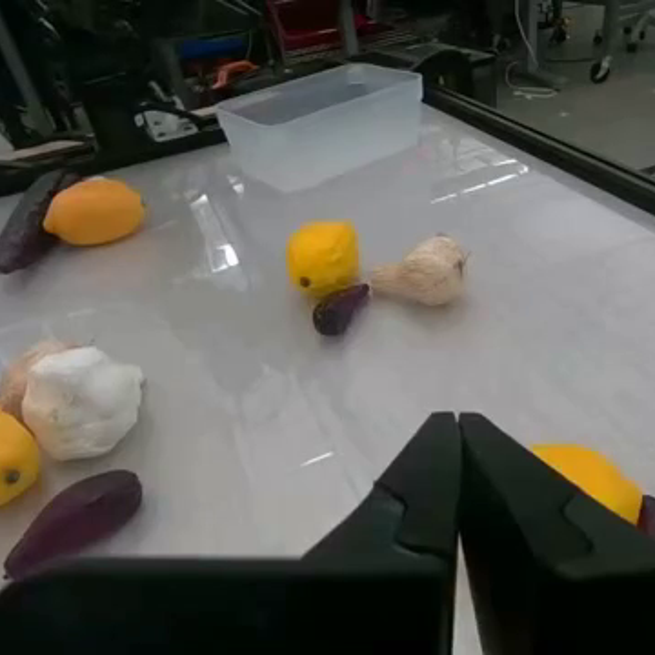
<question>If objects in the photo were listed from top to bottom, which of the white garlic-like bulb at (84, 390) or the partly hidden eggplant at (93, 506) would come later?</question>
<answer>The partly hidden eggplant.</answer>
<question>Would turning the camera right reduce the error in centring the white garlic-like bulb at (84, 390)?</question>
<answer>No.</answer>
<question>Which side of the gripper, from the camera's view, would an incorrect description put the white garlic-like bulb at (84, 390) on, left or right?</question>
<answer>Right.</answer>
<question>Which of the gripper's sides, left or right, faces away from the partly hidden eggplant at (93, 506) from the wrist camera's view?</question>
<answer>Right.</answer>
